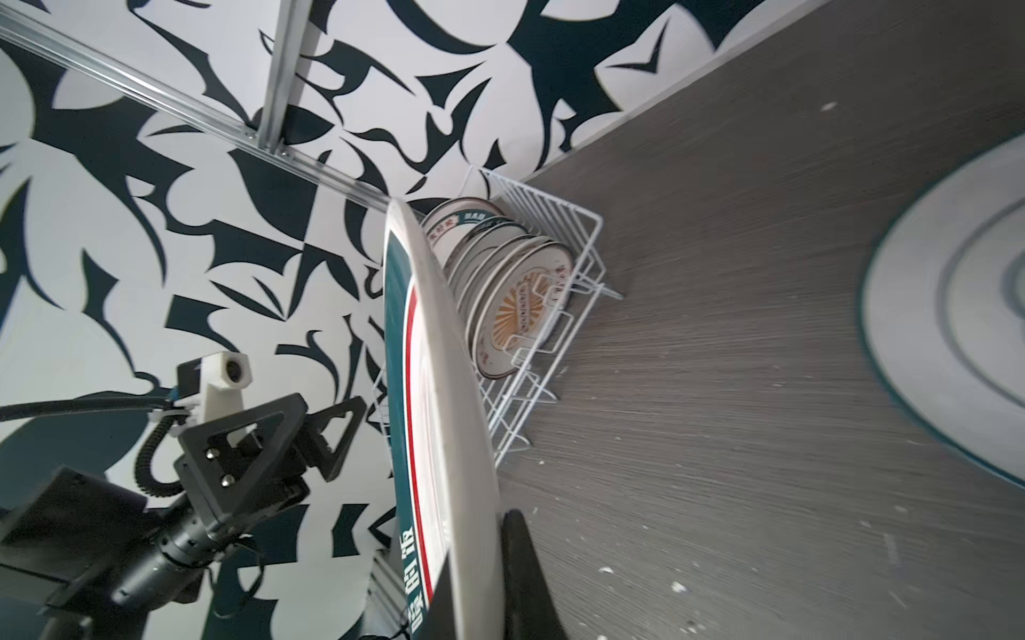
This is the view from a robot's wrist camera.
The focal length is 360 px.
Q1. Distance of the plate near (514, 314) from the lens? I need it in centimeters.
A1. About 40 cm.

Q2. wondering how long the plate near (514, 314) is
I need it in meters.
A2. About 0.17 m.

